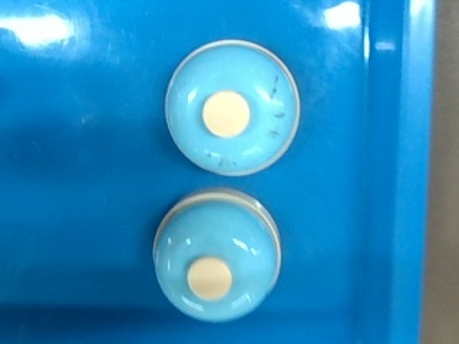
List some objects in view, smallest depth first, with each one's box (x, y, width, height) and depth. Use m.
light blue round lid: [165, 40, 135, 136]; 0.233 m
light blue round lid: [153, 189, 128, 132]; 0.250 m

